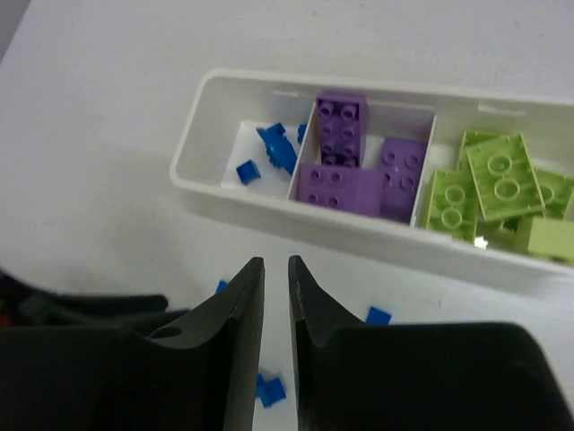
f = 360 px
point-to-point distance the point at column 323, row 227–the tray at column 269, row 202 = 3 in
greater camera distance (the point at column 377, row 33, the tray at column 269, row 202) = the point at column 377, row 33
the point at column 460, row 259 → the point at column 377, row 33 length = 8 in
the point at column 108, row 152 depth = 15 in
